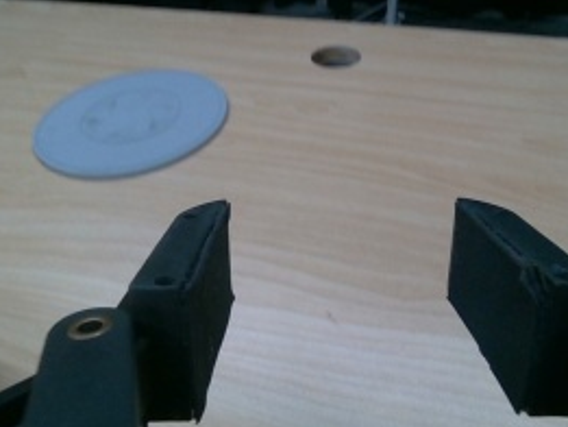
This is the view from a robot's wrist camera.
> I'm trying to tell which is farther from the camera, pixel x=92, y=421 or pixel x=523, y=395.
The farther one is pixel x=523, y=395.
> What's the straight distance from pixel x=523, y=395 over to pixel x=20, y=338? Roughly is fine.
roughly 26 cm
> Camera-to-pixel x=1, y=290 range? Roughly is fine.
28 cm, roughly.
